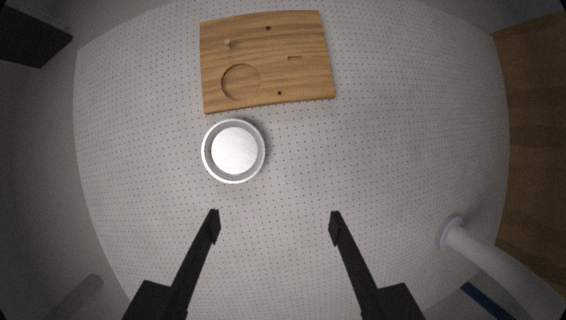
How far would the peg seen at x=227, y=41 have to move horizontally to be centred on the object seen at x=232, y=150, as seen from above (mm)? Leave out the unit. 146
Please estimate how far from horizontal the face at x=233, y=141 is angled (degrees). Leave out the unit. 0
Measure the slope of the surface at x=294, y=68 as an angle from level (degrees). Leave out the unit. 0
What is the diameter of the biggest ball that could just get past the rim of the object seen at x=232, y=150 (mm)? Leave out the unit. 80
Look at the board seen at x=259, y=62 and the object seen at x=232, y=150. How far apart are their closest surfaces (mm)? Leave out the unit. 13
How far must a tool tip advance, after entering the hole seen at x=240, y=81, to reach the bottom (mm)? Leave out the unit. 8
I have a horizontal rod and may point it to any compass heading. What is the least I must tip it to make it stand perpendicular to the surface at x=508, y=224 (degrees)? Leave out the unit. 0
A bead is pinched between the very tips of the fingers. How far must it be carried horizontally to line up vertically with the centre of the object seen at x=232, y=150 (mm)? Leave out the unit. 61
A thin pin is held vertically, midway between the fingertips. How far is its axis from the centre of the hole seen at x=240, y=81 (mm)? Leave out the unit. 135
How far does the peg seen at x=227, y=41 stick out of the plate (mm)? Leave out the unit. 20
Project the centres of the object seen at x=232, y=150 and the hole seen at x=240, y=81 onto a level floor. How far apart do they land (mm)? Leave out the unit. 94
